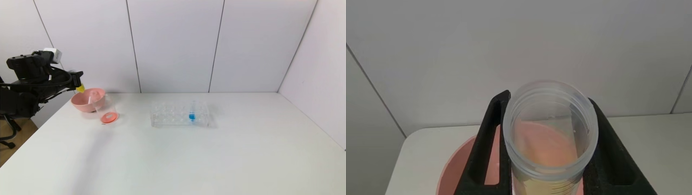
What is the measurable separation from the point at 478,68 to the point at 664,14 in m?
0.211

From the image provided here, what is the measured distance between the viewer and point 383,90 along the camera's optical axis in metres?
0.357

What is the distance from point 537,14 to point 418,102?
20.2cm

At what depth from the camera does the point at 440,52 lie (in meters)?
0.316

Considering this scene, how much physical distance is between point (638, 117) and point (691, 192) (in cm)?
12.0

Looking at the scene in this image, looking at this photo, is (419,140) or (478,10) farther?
(419,140)

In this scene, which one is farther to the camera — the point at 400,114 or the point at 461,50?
the point at 400,114

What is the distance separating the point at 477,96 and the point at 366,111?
0.528 feet

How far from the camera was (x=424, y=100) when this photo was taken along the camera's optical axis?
1.216 ft

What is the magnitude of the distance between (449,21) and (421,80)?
0.095 m

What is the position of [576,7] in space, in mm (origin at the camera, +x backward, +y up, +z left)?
(-278, 89, -58)

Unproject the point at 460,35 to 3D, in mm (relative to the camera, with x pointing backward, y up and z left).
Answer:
(-300, 67, 63)

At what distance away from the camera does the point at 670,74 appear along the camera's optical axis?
0.339 metres

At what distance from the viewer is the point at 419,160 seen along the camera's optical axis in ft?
1.236

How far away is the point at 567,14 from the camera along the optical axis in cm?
28.3

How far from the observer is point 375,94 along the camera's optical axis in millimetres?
362

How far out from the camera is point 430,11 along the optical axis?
0.280 meters

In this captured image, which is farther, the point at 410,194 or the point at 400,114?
the point at 400,114

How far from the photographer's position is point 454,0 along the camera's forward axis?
272 mm

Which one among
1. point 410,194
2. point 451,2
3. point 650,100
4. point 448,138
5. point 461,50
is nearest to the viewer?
point 451,2

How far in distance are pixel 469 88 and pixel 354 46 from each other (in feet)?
0.456

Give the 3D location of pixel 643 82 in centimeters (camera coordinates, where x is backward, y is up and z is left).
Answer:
(-34.8, 1.9, -15.9)

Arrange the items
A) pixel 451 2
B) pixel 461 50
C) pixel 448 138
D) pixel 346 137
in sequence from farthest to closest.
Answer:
pixel 346 137
pixel 448 138
pixel 461 50
pixel 451 2
